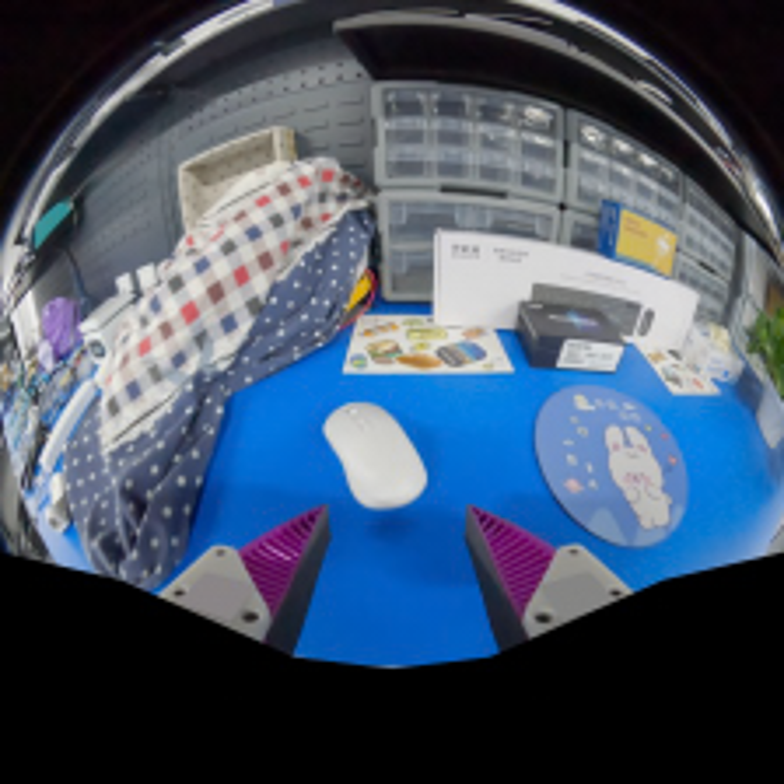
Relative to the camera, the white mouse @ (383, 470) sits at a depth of 0.24 meters.
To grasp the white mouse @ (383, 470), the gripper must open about 0.06 meters.
